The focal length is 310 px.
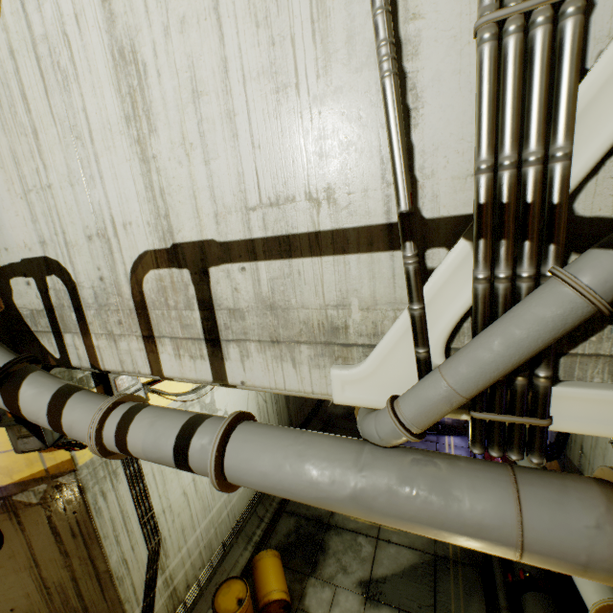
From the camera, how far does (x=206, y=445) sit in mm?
2518

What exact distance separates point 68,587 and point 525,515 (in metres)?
7.38

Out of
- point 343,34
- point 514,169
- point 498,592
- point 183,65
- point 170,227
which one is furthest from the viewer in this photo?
point 498,592

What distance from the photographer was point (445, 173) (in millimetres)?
1834

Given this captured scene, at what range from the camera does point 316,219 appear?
221 cm

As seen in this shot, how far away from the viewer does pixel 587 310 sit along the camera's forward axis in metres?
1.44

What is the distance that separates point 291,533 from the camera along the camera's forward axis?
9.08 meters

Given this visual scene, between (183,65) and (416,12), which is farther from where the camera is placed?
(183,65)

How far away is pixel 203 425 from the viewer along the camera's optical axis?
2.66m

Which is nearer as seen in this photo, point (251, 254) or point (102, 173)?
point (251, 254)

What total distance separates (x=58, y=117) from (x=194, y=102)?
1617 millimetres

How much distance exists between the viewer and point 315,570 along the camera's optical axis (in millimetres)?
8031

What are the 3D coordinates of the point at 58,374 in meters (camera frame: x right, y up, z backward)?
(-3.71, -1.03, -4.59)

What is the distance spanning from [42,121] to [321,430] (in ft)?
43.5

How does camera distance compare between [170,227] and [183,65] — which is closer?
[183,65]

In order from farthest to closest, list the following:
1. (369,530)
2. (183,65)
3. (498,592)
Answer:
(369,530) > (498,592) > (183,65)

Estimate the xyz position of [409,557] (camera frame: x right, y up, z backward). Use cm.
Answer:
(271, -663, -808)

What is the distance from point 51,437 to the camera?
14.5ft

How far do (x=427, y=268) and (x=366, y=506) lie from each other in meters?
1.59

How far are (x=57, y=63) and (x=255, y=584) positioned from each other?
392 inches

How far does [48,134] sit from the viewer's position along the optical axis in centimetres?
301

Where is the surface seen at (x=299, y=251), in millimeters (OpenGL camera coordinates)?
(-54, 418, -2324)

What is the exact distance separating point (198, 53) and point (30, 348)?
4356 millimetres
